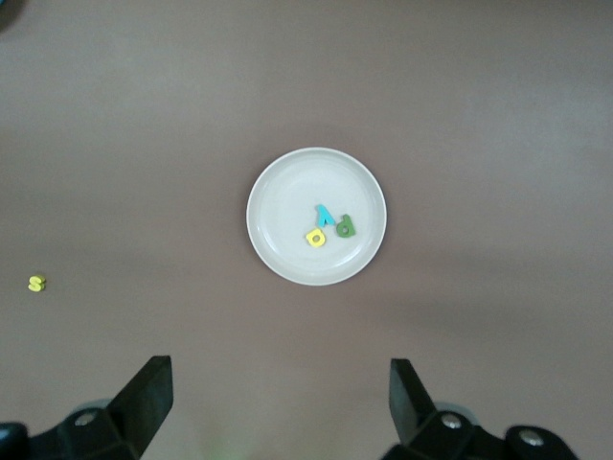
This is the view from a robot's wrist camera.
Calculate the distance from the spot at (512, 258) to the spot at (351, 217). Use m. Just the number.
0.249

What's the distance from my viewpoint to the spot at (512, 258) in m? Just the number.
0.550

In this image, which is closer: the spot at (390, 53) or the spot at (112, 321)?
spot at (390, 53)

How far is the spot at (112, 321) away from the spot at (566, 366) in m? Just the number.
0.729

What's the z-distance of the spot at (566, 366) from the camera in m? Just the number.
0.579

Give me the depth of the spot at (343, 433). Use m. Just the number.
0.623

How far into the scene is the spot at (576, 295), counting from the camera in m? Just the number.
0.557

